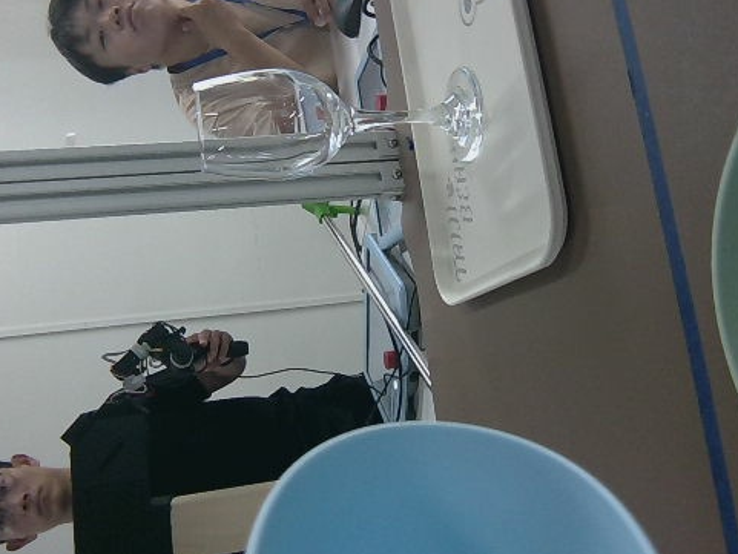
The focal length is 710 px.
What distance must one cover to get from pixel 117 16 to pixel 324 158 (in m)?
1.068

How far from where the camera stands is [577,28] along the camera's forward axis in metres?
0.374

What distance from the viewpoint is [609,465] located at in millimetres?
390

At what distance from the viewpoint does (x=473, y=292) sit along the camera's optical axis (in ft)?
1.742

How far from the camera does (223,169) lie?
491 millimetres

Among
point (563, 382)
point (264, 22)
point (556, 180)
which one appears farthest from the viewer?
point (264, 22)

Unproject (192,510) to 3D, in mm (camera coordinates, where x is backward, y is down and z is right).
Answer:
(-1200, 388, -293)

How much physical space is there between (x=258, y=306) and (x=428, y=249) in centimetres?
199.8

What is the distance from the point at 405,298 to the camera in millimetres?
1047

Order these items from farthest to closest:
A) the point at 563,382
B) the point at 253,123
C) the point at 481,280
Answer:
the point at 481,280 → the point at 253,123 → the point at 563,382

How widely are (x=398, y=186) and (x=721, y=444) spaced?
445 millimetres

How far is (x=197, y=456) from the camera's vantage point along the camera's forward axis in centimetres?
160.4

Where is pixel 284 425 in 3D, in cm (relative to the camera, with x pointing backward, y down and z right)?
(-167.4, 34.7, -19.6)

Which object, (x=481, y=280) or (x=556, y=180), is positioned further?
(x=481, y=280)

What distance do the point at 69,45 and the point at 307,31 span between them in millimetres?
474

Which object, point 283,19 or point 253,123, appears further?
point 283,19

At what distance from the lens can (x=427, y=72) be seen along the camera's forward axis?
0.611m

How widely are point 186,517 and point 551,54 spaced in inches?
40.71

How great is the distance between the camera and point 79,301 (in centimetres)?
247.9

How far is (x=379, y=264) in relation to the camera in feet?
3.802

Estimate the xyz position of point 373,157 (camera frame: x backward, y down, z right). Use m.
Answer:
(-0.696, -0.117, 0.005)

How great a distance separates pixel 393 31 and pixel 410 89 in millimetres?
104

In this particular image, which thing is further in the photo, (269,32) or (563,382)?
(269,32)
